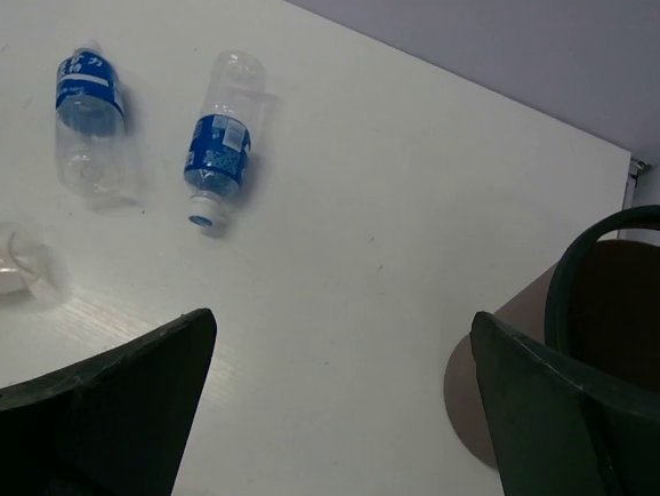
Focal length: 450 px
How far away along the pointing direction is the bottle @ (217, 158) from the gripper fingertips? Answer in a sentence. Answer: Only counting the approach direction, the bottle @ (217, 158) is forward of the fingertip plane by 0.309m.
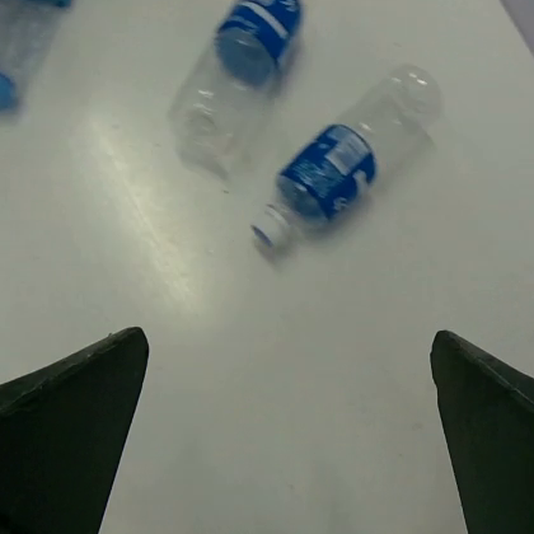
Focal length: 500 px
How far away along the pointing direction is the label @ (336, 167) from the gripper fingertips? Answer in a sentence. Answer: Only counting the approach direction, the label @ (336, 167) is forward of the fingertip plane by 0.253m.
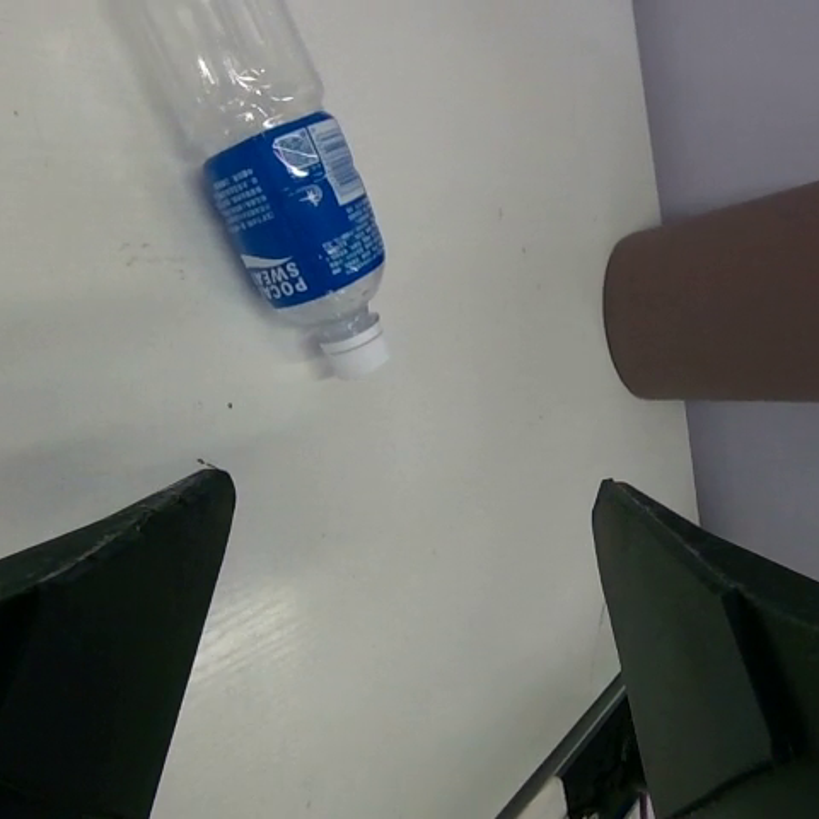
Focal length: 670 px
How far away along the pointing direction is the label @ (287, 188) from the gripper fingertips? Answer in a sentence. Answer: Only counting the approach direction, the label @ (287, 188) is forward of the fingertip plane by 0.160m.
